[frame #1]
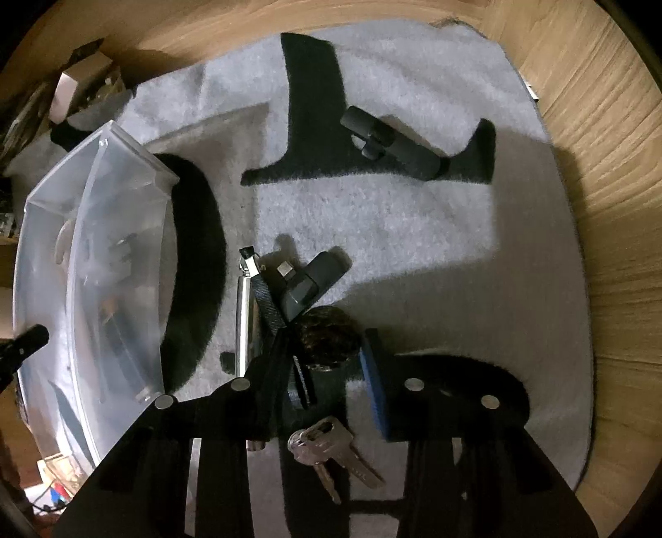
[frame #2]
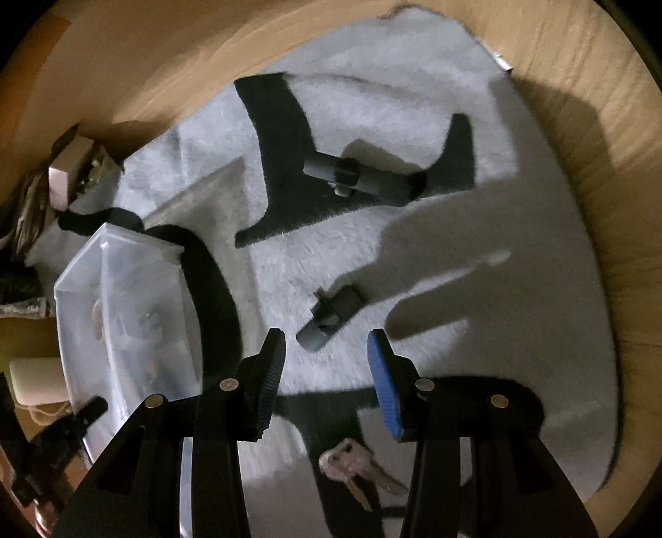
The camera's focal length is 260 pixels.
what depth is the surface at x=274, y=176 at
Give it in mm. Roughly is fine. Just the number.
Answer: 164
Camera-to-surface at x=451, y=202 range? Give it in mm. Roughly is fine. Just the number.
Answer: 128
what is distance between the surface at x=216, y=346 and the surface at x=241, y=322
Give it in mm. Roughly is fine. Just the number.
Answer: 29
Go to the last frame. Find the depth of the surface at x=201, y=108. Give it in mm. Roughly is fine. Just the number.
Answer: 177
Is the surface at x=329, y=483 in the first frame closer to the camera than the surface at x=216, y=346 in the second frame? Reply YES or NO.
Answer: YES
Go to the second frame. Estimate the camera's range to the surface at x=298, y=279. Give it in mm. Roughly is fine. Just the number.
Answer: 151
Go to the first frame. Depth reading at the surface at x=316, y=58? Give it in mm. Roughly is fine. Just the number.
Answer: 143
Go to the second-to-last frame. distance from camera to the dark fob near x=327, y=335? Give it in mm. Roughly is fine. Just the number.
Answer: 116
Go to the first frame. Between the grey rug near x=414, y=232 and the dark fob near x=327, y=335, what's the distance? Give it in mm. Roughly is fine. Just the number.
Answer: 70
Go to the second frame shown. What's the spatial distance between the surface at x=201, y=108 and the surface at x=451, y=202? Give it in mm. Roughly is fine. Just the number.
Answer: 218
